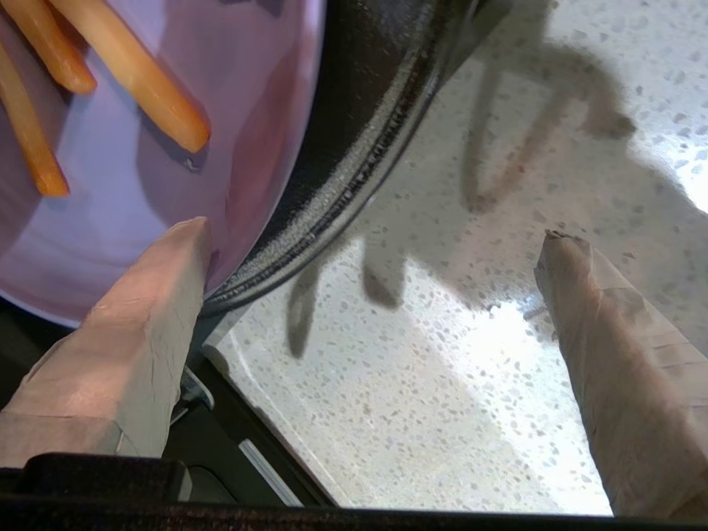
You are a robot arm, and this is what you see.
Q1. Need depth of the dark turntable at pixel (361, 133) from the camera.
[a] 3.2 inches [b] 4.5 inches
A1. b

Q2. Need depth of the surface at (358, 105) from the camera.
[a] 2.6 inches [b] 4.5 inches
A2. b

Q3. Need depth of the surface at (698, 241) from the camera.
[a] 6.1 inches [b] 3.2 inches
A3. a

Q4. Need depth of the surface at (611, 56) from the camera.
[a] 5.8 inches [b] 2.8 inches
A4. a

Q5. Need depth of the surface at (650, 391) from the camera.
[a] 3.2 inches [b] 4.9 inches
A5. a

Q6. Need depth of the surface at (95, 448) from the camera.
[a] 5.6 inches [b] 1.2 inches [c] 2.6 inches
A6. c

